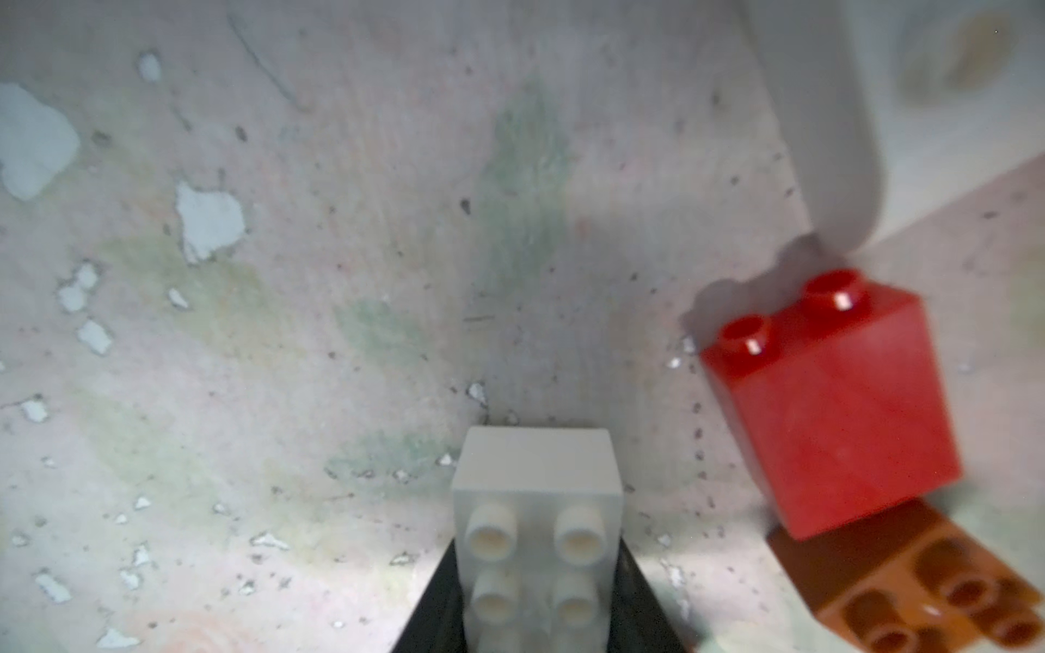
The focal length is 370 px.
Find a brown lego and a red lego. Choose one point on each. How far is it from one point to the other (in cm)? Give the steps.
Brown lego: pixel (894, 579), depth ≈ 7.2 cm
Red lego: pixel (825, 379), depth ≈ 6.3 cm
Difference across the image ≈ 4.4 cm
Depth difference = 7.2 - 6.3 = 0.9 cm
Total distance = √(difference across the image² + depth difference²) = √(4.4² + 0.9²) = 4.5 cm
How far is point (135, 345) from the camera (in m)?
0.084
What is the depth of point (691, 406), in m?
0.083
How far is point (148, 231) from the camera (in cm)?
7.5
